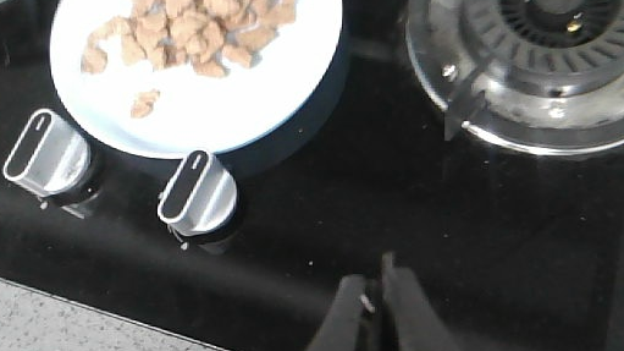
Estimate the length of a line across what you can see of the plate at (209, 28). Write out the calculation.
Real size ≈ 19.1 cm
Endpoints: (53, 28), (340, 28)
Apparent size = 340 - 53 = 287 px
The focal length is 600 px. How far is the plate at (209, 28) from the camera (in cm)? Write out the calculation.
Distance = focal length * real size / apparent size = 600 * 19.1 / 287 = 39.9 cm
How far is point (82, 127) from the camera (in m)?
0.390
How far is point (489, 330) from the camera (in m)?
0.317
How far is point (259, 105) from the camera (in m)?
0.381
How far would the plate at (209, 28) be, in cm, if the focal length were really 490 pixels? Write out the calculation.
Distance = focal length * real size / apparent size = 490 * 19.1 / 287 = 32.6 cm
